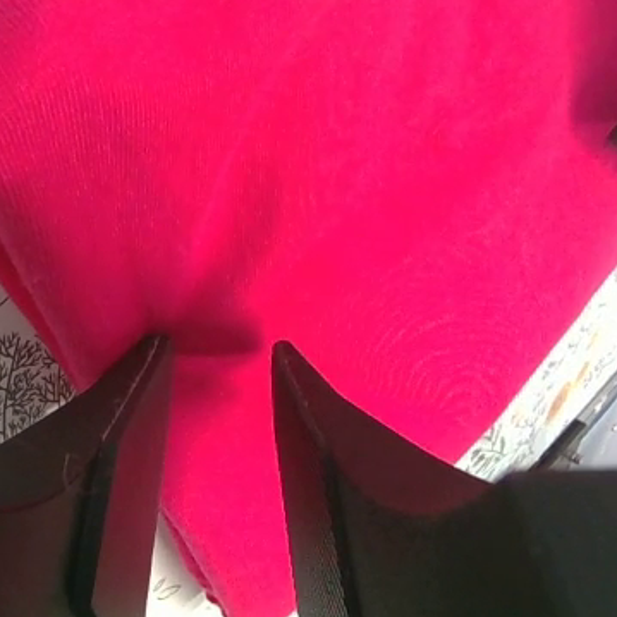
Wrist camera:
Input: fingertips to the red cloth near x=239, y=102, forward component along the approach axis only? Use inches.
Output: 0.9
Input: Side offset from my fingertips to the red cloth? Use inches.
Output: right: 0.2
